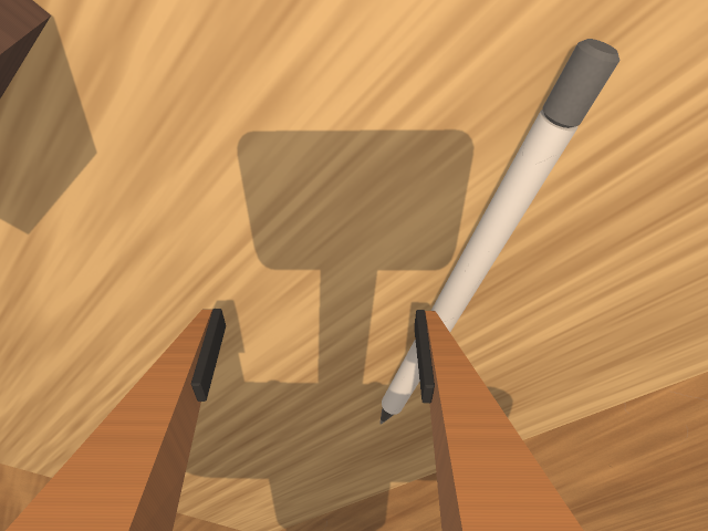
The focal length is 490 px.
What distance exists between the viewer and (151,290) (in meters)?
0.143

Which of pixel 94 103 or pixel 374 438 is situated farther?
pixel 374 438

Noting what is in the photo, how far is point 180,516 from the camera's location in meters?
0.290

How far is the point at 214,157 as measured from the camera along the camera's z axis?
11.0 cm

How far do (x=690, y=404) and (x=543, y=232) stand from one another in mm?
114

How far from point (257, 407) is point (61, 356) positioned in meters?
0.071

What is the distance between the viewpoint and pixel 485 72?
3.72 inches

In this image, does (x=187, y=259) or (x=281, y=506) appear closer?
(x=187, y=259)

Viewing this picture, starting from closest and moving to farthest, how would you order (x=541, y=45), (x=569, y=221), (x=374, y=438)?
(x=541, y=45), (x=569, y=221), (x=374, y=438)

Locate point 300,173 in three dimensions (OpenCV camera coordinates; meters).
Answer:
(-0.012, -0.021, 0.112)

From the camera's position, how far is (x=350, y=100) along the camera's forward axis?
0.099m

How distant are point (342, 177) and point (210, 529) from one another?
281 mm

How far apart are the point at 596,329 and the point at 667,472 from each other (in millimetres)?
129

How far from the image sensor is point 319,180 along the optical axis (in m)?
0.114

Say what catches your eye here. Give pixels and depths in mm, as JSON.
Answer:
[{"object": "pen", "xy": [514, 195], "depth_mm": 106}]

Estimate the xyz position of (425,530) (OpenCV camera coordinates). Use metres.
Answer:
(0.043, 0.159, 0.295)

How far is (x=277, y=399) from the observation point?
0.611ft

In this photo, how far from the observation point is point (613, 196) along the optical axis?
0.114 metres
